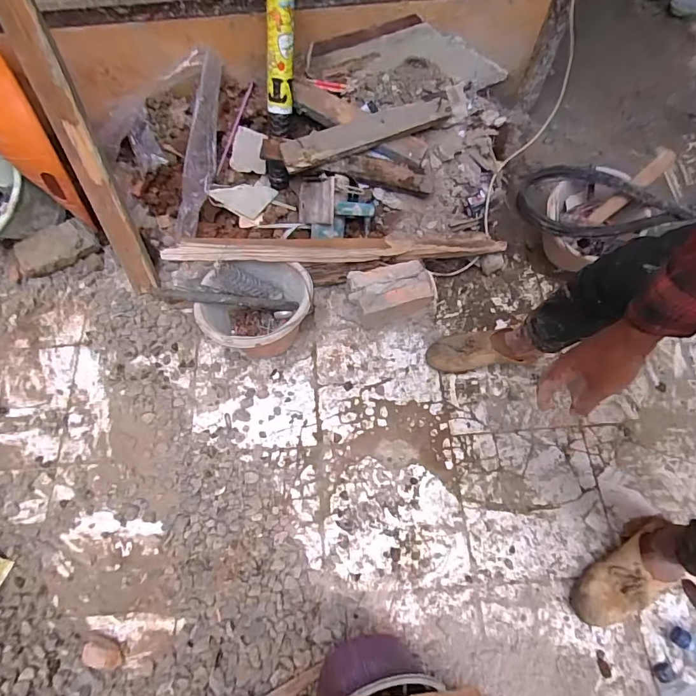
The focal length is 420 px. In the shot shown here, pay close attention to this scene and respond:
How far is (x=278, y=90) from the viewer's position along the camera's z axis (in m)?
1.024

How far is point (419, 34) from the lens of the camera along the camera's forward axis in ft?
3.524

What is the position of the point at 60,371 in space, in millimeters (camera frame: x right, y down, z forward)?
(-753, 63, 1112)

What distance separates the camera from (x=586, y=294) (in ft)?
2.251

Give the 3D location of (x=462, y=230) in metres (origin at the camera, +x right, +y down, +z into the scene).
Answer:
(0.318, -0.327, 1.181)

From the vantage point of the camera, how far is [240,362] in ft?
3.569

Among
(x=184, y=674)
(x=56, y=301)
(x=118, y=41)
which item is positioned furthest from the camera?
(x=56, y=301)

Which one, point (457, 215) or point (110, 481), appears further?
point (457, 215)

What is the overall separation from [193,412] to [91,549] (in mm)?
356

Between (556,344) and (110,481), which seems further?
(110,481)

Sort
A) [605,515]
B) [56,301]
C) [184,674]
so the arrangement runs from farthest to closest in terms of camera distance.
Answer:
[56,301] > [605,515] > [184,674]

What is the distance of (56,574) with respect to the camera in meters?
0.914

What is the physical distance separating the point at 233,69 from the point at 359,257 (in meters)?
0.639

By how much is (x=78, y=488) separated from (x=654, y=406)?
4.514ft

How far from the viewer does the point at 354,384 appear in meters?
1.054

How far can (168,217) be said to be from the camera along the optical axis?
1244 millimetres

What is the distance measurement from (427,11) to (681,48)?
3.647ft

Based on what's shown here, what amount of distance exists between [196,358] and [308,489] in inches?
17.54

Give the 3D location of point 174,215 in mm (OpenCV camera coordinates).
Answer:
(-511, -389, 1244)

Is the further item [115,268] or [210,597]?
[115,268]

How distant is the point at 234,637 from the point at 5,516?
0.605m

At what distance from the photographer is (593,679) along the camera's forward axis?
0.814 meters

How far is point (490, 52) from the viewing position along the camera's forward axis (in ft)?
3.748
